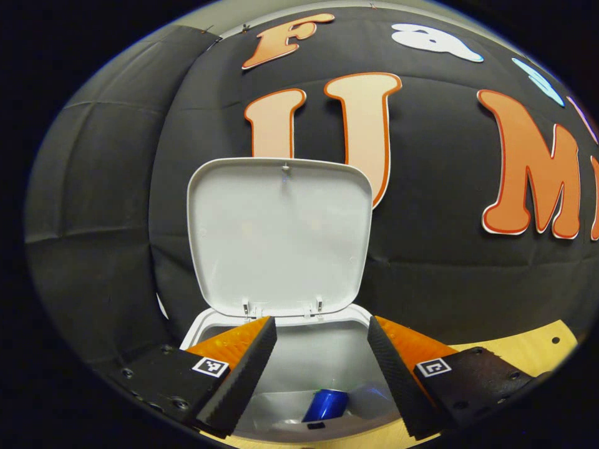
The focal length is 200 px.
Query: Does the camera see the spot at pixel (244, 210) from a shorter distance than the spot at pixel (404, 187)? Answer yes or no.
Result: yes
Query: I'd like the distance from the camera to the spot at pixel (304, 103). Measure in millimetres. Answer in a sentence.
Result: In this image, the depth of the spot at pixel (304, 103) is roughly 349 millimetres.
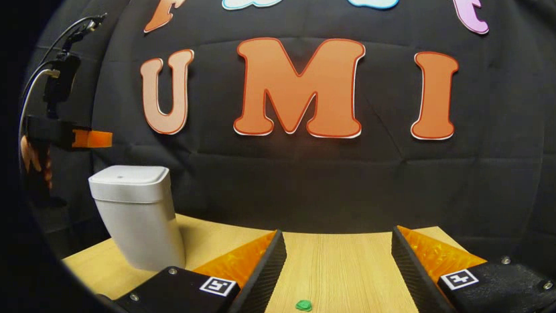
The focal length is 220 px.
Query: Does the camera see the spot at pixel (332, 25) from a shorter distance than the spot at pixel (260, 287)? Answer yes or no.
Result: no
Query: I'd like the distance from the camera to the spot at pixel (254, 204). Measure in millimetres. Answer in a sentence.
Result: In this image, the depth of the spot at pixel (254, 204) is roughly 707 millimetres.
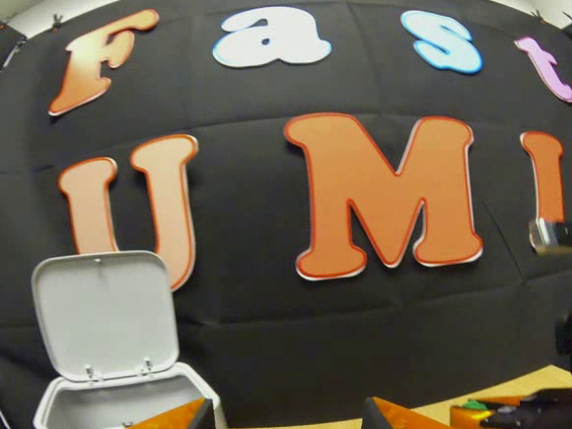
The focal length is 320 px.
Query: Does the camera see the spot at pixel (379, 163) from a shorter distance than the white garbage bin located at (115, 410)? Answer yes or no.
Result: no
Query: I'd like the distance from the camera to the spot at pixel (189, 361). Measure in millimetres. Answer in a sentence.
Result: In this image, the depth of the spot at pixel (189, 361) is roughly 540 millimetres.
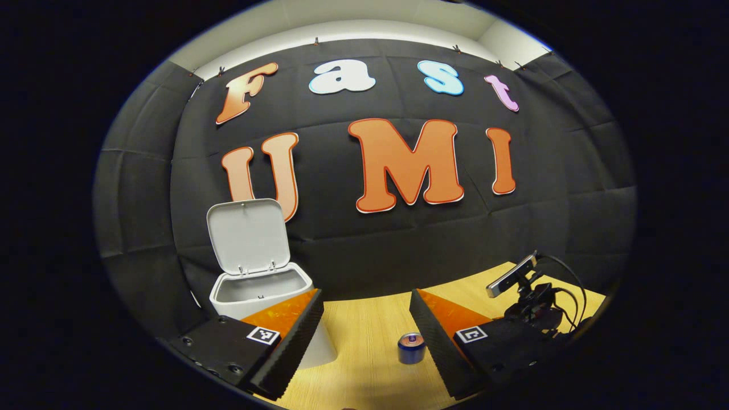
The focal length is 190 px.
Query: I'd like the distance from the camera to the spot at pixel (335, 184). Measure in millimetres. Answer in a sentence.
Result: In this image, the depth of the spot at pixel (335, 184) is roughly 555 millimetres.
